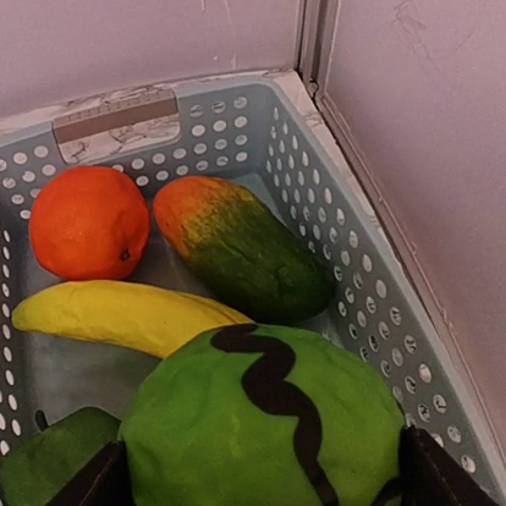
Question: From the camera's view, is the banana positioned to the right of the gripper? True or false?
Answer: False

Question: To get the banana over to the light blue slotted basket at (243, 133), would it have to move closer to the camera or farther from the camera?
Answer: Farther

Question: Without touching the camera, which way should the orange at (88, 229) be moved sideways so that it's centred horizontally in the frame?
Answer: Right

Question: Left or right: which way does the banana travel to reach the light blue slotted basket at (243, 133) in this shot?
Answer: Right

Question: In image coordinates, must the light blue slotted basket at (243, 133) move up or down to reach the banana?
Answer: Down

